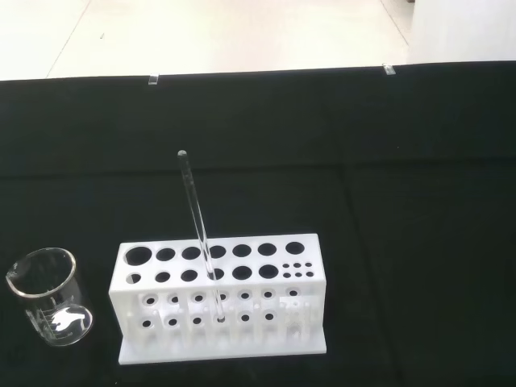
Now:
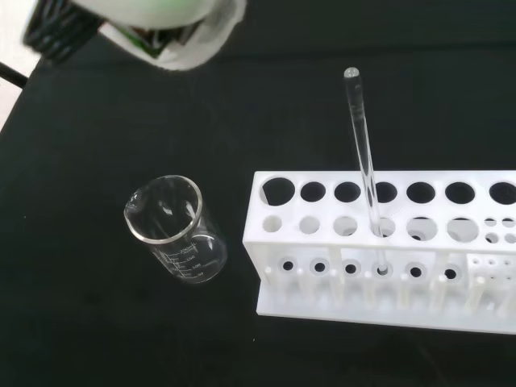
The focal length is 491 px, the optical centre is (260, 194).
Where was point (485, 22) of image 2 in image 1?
[292, 152]
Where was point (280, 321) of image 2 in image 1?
[139, 366]
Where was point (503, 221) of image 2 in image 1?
[294, 264]
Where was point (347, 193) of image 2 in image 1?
[191, 254]
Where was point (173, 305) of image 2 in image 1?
[43, 365]
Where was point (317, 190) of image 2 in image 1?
[169, 254]
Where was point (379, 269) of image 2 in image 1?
[218, 318]
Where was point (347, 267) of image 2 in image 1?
[195, 319]
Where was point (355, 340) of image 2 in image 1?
[200, 372]
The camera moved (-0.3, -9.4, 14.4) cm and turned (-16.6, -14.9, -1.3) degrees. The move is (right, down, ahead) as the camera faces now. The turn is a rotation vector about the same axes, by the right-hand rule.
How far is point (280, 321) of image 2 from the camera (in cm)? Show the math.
Same point in image 1: (139, 366)
Lens distortion: small
Without the rotation = (139, 366) rotated by (16.6, 14.9, 1.3) degrees = (271, 213)
Shift in y = 213 - 321 = -108 px
Pixels from centre = 213 - 194 = 19 px
Depth = (focal length × move down - pixels from centre × move ahead) / shift = (491 × (-9.4) - 19 × 14.4) / (-108) = (-4615.4 - 273.6) / (-108) = -4889 / (-108) = 45.3 cm
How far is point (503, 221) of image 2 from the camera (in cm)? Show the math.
Same point in image 1: (294, 264)
Lens distortion: small
Without the rotation = (294, 264) rotated by (16.6, 14.9, 1.3) degrees = (429, 122)
Shift in y = 122 - 221 = -99 px
Pixels from centre = 122 - 194 = -72 px
Depth = (focal length × move down - pixels from centre × move ahead) / shift = (491 × (-9.4) - (-72) × 14.4) / (-99) = (-4615.4 - (-1036.8)) / (-99) = -3578.6 / (-99) = 36.1 cm
